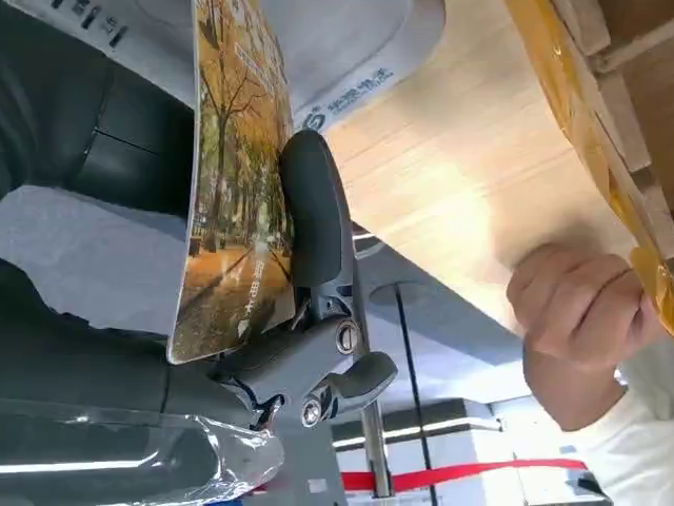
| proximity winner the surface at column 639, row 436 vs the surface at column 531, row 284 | The surface at column 531, row 284. |
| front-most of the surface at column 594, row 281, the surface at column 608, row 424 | The surface at column 594, row 281. |
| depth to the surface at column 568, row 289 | 310 mm. |
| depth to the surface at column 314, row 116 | 169 mm. |
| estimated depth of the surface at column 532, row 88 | 210 mm. |
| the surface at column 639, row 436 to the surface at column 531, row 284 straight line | 387 mm. |
